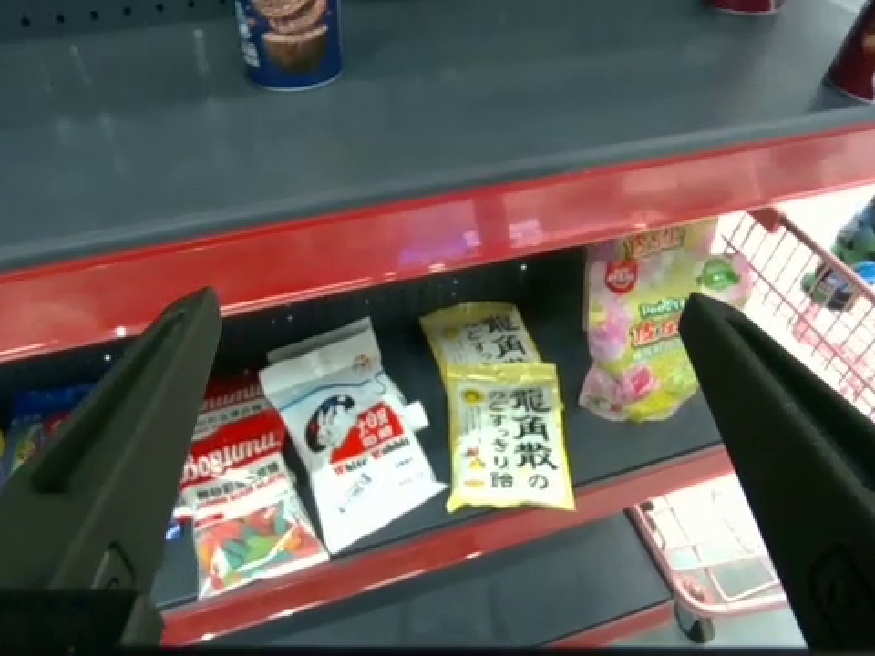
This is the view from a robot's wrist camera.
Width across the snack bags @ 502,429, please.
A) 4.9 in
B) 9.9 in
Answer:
A
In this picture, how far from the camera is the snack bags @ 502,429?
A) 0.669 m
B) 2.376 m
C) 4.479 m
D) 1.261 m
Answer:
A
